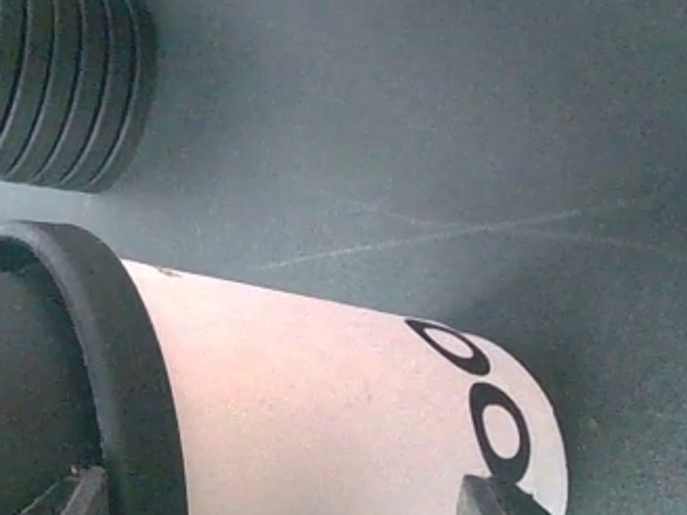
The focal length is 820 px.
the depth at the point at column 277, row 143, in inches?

Around 10.1 in.

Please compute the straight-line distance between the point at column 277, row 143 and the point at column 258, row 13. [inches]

Around 1.9 in.

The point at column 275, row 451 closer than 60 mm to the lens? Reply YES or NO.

NO.

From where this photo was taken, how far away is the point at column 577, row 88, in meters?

Around 0.182 m.

